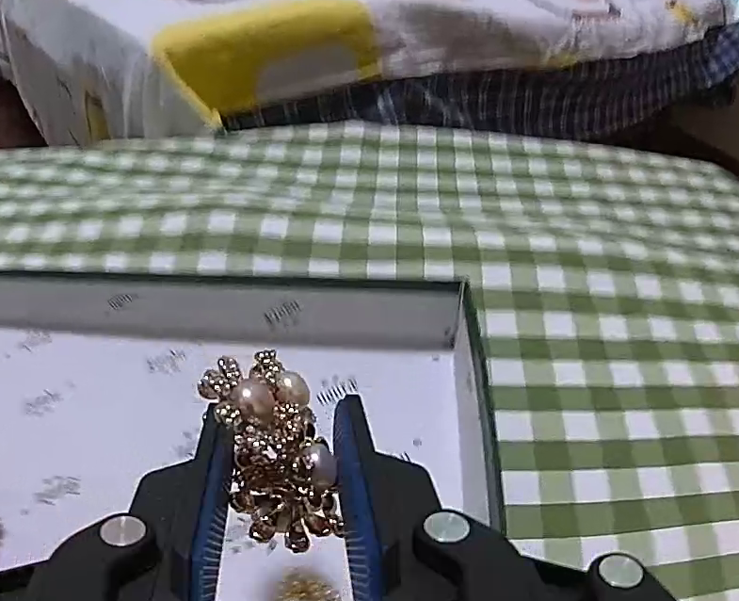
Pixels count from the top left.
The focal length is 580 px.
What's the extra depth of the surface at (7, 4) beyond the surface at (728, 305)? 88.6 centimetres
distance from camera to the surface at (116, 410)? 21.9 centimetres
Please determine whether the surface at (634, 289) is closer to the camera than the surface at (369, 527). Reply YES or NO. NO
Is the surface at (243, 40) at less than 80 centimetres from the camera? Reply YES or NO. YES
